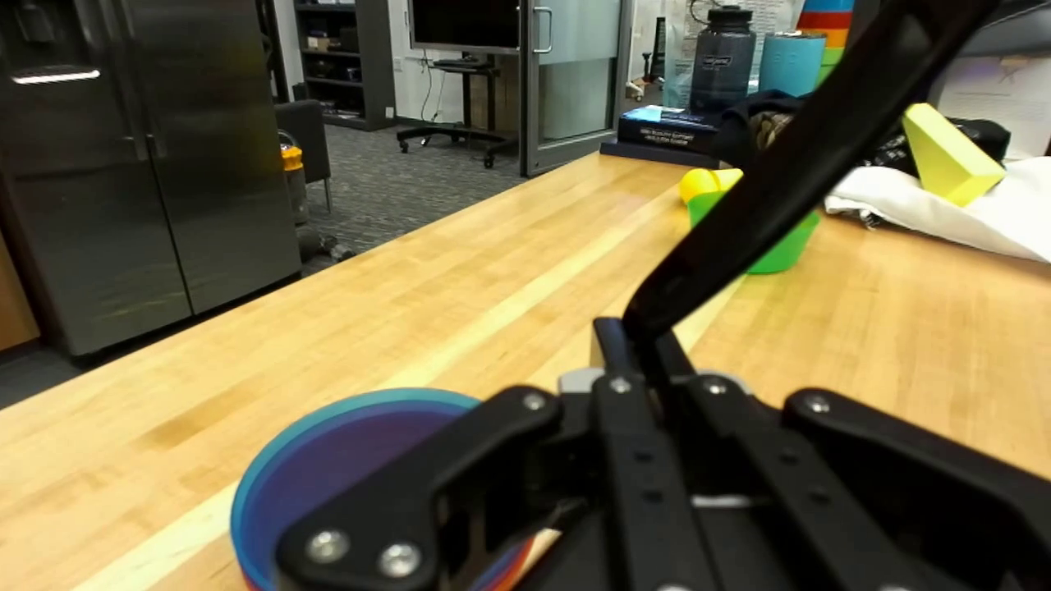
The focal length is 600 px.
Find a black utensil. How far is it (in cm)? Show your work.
Position in the image: (791, 163)
Edges: (778, 137), (834, 185)
Size in pixels = sqrt((834 - 778)^2 + (185 - 137)^2) = 74 px
True size: about 1.3 cm
Distance from the camera = focal length * true size / size in pixels = 600 * 1.3 / 74 = 10.5 cm
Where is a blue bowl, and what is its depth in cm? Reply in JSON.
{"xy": [348, 455], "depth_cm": 24.9}
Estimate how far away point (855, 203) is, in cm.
68.3
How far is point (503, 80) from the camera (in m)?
4.734
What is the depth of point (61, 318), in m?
2.056
